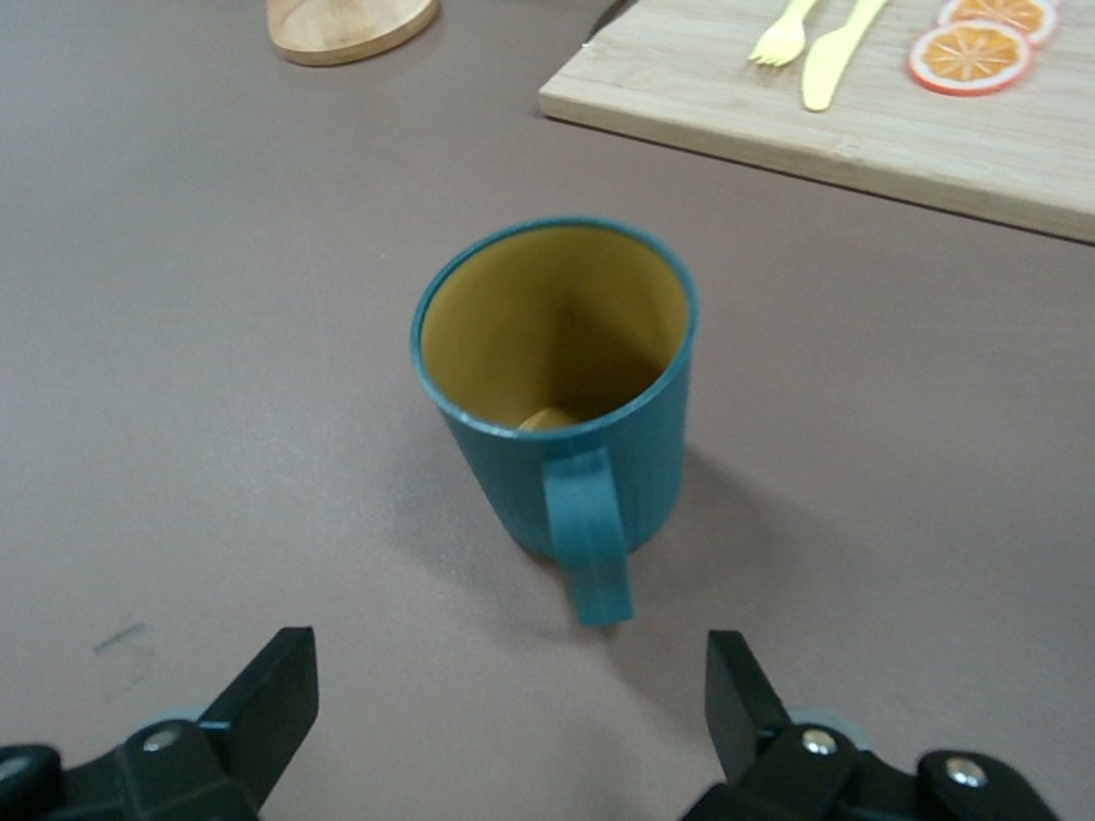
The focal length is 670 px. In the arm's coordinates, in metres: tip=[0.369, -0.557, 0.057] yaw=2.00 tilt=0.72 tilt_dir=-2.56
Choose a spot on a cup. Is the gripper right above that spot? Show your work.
Cup: pixel (555, 385)
Where the gripper would land: (550, 722)
Error right in the picture ≈ 0.007 m
Error up in the picture ≈ 0.121 m
Picture right, in the arm's axes = (cos(yaw), sin(yaw)) = (cos(2.00), sin(2.00)) = (-0.416, 0.909)
Picture up, in the arm's axes = (-sin(yaw), cos(yaw)) = (-0.909, -0.416)
Move = error right × picture right + error up × picture up = 0.007 × (-0.416, 0.909) + 0.121 × (-0.909, -0.416) = (-0.113, -0.044) m
New position = tip + move = (0.369, -0.557) + (-0.113, -0.044) = (0.256, -0.601) m
Length of the move = √((-0.113)² + (-0.044)²) = 0.121 m
Lined up (within 0.02 m)? 0.121 ≥ 0.02, so no
